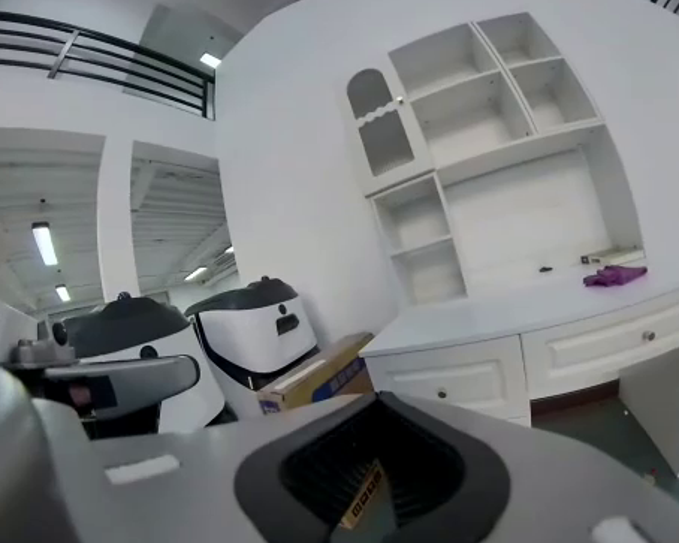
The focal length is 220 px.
| camera-to-spot at <403, 77> distance | 894 mm |
| the spot at <358, 226> vs the spot at <549, 217> nearer | The spot at <549, 217> |
| the spot at <205, 117> distance from viewpoint | 1979 mm |
| the spot at <290, 165> z distance from camera | 1398 mm |
| estimated depth of the spot at <545, 150> | 620 mm |
| lens-to-spot at <347, 250> distance | 1211 mm |
| spatial distance the spot at <290, 165> to the spot at <545, 150> | 1374 mm |
